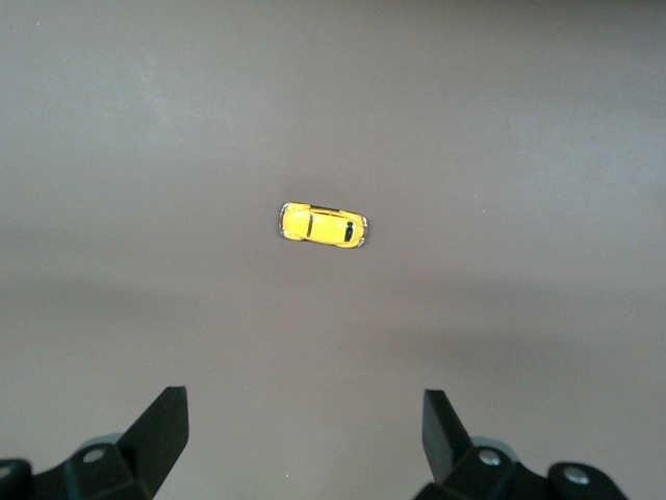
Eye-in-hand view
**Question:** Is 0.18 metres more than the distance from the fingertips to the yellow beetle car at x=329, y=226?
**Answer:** No.

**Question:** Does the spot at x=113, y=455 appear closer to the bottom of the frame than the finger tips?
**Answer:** Yes.

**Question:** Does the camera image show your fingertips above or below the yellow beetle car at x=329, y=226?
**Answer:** Below.

